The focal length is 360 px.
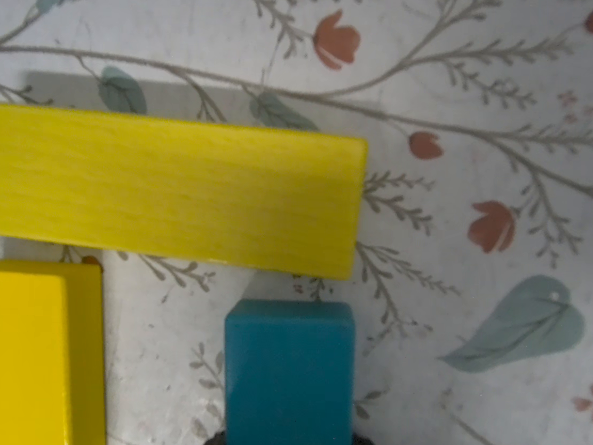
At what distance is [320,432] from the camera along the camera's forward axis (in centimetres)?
7.7

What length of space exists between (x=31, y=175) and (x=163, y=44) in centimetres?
4.3

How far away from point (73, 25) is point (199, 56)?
3.4 cm

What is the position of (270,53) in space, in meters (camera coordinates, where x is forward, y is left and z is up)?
(0.091, 0.006, 0.038)

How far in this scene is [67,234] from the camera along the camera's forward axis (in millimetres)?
83

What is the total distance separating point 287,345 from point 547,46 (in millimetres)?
86

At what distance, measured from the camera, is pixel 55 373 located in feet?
0.274

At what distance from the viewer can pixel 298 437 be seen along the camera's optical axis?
0.078 meters

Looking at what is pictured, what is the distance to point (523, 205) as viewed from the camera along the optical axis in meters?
0.087

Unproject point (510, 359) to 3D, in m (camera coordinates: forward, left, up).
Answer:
(0.089, -0.054, -0.032)

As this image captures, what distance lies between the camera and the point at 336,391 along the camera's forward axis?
7.7cm

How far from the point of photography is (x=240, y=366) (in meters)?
0.078

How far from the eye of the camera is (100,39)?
3.72 inches

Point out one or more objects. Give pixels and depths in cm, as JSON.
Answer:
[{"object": "teal block", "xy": [290, 383], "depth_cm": 7.7}, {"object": "long yellow block", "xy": [167, 188], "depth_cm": 8.0}]

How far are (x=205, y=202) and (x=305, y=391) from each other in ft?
0.147
